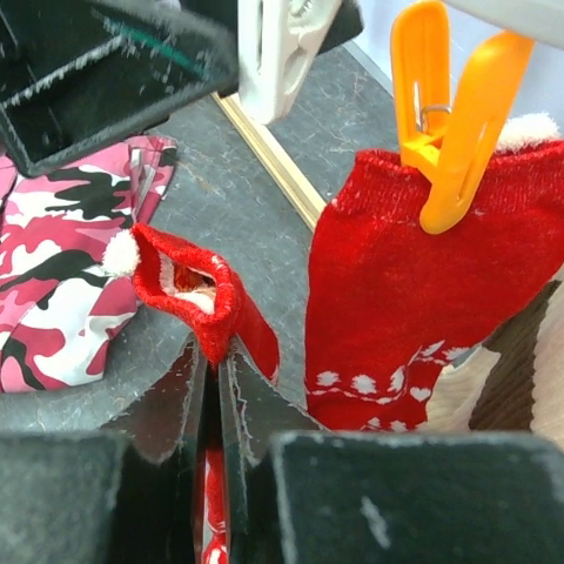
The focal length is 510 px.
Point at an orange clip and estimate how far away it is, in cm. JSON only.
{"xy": [448, 134], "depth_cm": 12.2}
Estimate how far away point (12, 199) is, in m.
0.540
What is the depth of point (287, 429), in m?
0.079
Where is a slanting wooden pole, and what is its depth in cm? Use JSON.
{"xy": [303, 196], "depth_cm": 55.7}
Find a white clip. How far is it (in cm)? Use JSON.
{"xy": [268, 58], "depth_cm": 12.6}
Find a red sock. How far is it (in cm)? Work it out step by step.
Location: (414, 290)
Edge pixels: (309, 276), (551, 276)
Span in pixels = 551 - 309 = 242 px
Actual span ≈ 7.6 cm
Depth = focal length * actual span / span in pixels = 510 * 7.6 / 242 = 16.0 cm
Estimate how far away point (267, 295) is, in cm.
49.6
